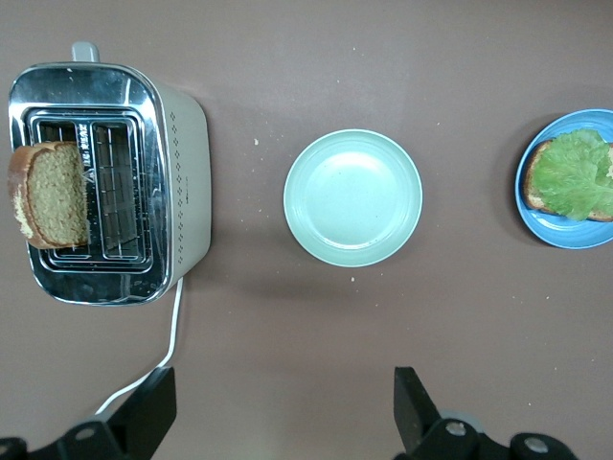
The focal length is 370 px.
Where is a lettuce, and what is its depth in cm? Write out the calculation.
Location: (573, 184)
Opposite edges: (567, 133), (576, 220)
Size in the image = √((576 - 567)² + (220 - 133)²) = 87 px
Actual size ≈ 12.4 cm
Distance = focal length · actual size / size in the image = 370 · 12.4 / 87 = 52.7 cm
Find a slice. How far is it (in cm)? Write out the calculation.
Location: (45, 172)
Opposite edges: (42, 142), (53, 247)
Size in the image = √((53 - 42)² + (247 - 142)²) = 106 px
Actual size ≈ 10.0 cm
Distance = focal length · actual size / size in the image = 370 · 10.0 / 106 = 34.9 cm
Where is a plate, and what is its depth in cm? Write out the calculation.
Location: (351, 195)
Opposite edges: (283, 198), (421, 198)
Size in the image = 421 - 283 = 138 px
Actual size ≈ 19.9 cm
Distance = focal length · actual size / size in the image = 370 · 19.9 / 138 = 53.4 cm
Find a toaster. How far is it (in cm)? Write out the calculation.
Location: (139, 133)
Opposite edges: (102, 63), (125, 304)
Size in the image = √((125 - 102)² + (304 - 63)²) = 242 px
Actual size ≈ 24.3 cm
Distance = focal length · actual size / size in the image = 370 · 24.3 / 242 = 37.2 cm
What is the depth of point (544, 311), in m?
0.592
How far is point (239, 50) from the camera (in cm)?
51.5
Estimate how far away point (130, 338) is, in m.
0.606
